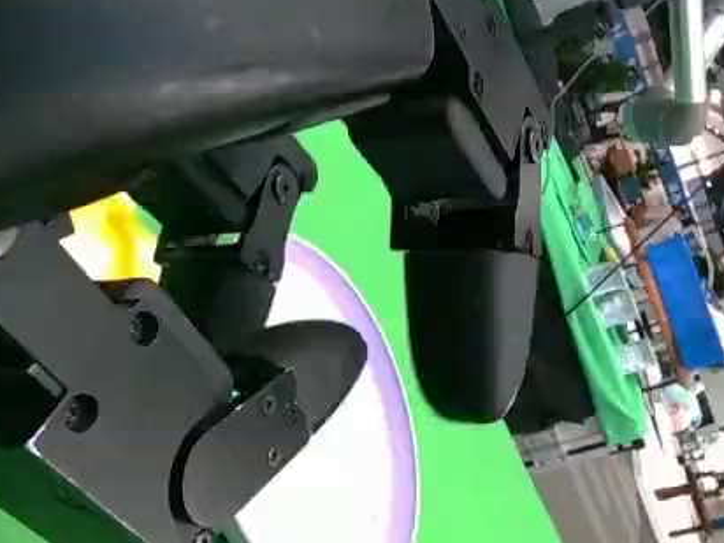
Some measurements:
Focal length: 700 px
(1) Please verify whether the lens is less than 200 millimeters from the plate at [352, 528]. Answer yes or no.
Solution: no
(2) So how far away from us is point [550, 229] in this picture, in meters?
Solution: About 1.078 meters from the camera.
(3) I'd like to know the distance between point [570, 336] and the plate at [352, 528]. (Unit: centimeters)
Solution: My estimate is 80.0 centimeters.
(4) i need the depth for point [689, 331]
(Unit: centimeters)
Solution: Depth: 113.6 centimeters.
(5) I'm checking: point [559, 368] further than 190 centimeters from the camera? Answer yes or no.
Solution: no
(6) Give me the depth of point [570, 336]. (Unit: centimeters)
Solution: 110.0 centimeters from the camera.
